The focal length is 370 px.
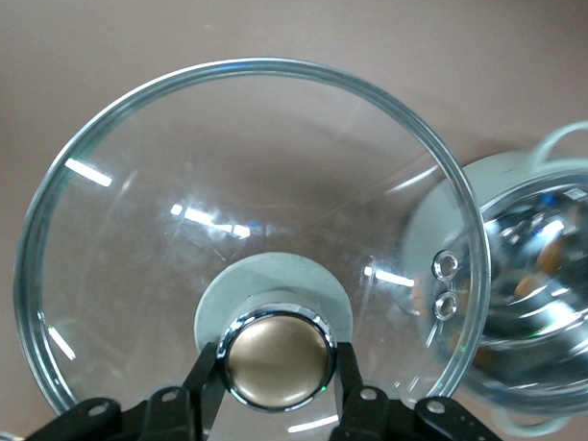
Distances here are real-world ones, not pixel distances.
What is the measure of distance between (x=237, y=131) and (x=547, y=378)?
410 millimetres

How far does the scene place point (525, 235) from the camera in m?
0.38

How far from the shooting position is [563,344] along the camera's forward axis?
38.8 centimetres

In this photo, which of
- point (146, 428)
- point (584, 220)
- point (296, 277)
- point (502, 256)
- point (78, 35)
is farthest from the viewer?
point (78, 35)

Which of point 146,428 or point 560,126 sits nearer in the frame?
point 146,428

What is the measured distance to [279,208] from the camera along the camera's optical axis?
0.42 metres

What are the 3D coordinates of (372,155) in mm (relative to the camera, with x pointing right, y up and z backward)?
(82, 68, -387)

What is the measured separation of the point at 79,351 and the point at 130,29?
1.183 ft

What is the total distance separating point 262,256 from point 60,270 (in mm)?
129

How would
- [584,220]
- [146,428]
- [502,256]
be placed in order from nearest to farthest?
[146,428], [584,220], [502,256]

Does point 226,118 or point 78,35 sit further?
point 78,35

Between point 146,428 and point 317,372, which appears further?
point 317,372

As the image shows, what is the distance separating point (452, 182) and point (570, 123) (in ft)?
1.03

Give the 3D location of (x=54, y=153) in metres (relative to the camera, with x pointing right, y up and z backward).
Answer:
(-0.298, 0.084, -0.466)

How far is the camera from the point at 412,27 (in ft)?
1.28

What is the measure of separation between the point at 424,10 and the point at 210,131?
256mm

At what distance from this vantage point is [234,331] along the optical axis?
134mm

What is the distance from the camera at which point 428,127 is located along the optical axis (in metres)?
0.18

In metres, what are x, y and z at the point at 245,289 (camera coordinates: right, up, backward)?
(-0.020, -0.029, -0.156)

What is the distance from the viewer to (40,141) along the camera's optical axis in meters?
0.46

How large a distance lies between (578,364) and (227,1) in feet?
1.74

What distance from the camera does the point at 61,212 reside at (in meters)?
0.19

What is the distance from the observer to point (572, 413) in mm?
356
